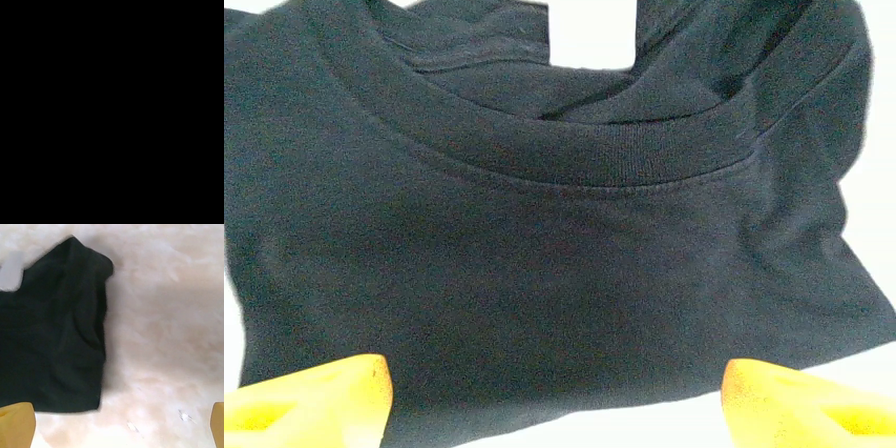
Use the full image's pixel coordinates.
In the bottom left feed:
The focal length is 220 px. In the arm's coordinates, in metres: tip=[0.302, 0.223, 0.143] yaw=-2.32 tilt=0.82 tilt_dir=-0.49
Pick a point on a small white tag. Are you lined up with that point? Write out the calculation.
Small white tag: at (7, 277)
Going straight down, the gripper lands at: (158, 409)
Error right in the picture ≈ -0.142 m
Error up in the picture ≈ 0.129 m
Picture right, in the arm's axes = (cos(yaw), sin(yaw)) = (cos(-2.32), sin(-2.32)) = (-0.681, -0.732)
Picture up, in the arm's axes = (-sin(yaw), cos(yaw)) = (0.732, -0.681)
Move = error right × picture right + error up × picture up = -0.142 × (-0.681, -0.732) + 0.129 × (0.732, -0.681) = (0.191, 0.016) m
New position = tip + move = (0.302, 0.223) + (0.191, 0.016) = (0.493, 0.239) m
Length of the move = √(0.191² + 0.016²) = 0.192 m
Lined up (within 0.02 m)? 0.192 ≥ 0.02, so no
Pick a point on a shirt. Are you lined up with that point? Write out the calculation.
Shirt: at (24, 344)
Going straight down, the gripper lands at: (158, 409)
Error right in the picture ≈ -0.124 m
Error up in the picture ≈ 0.061 m
Picture right, in the arm's axes = (cos(yaw), sin(yaw)) = (cos(-2.32), sin(-2.32)) = (-0.681, -0.732)
Picture up, in the arm's axes = (-sin(yaw), cos(yaw)) = (0.732, -0.681)
Move = error right × picture right + error up × picture up = -0.124 × (-0.681, -0.732) + 0.061 × (0.732, -0.681) = (0.129, 0.049) m
New position = tip + move = (0.302, 0.223) + (0.129, 0.049) = (0.431, 0.272) m
Length of the move = √(0.129² + 0.049²) = 0.138 m
Lined up (within 0.02 m)? 0.138 ≥ 0.02, so no
